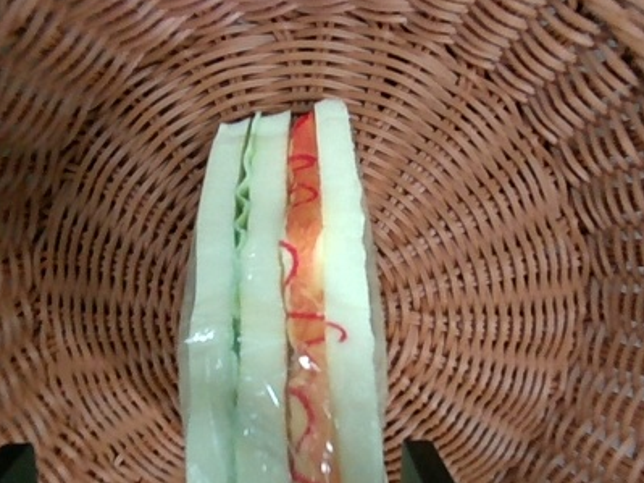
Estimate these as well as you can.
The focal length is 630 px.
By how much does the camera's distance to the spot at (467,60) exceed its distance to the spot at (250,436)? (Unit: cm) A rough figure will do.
8 centimeters
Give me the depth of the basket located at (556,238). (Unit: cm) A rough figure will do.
24 centimeters
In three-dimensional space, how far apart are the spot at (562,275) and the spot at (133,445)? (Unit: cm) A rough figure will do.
18 centimeters
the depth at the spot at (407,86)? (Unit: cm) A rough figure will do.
23 centimeters
